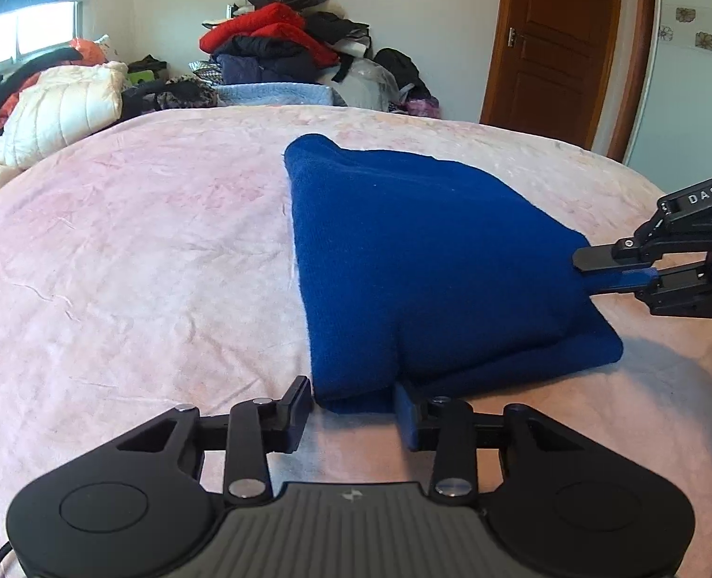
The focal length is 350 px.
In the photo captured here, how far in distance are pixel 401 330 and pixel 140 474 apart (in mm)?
119

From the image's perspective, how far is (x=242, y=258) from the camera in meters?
0.23

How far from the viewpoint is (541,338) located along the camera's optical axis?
0.17 metres

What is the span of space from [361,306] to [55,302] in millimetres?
217

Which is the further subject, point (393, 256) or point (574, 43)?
point (574, 43)

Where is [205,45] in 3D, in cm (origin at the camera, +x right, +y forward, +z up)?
(-79.5, 143.0, 131.4)

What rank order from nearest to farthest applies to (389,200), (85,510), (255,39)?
(85,510) → (389,200) → (255,39)

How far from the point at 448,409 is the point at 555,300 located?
0.372 feet

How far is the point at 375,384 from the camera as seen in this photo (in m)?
0.14

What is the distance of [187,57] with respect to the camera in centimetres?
194.7

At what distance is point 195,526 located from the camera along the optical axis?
44 mm

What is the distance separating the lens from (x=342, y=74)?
161.0 cm

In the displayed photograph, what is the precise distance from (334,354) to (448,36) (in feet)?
7.79

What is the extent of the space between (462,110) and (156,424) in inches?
97.04

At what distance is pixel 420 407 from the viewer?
100mm

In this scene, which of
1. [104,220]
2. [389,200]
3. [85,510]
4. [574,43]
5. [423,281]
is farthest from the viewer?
[574,43]

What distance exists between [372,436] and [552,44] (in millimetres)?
2596

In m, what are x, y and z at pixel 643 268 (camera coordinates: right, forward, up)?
(0.169, 0.156, 0.014)

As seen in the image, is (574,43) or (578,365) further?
(574,43)

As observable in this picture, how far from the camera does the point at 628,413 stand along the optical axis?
15.4 centimetres

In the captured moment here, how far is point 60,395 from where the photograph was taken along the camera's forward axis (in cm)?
13.4

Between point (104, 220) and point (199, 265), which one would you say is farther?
point (104, 220)

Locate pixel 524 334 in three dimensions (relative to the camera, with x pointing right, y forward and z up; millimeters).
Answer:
(85, 162, -22)
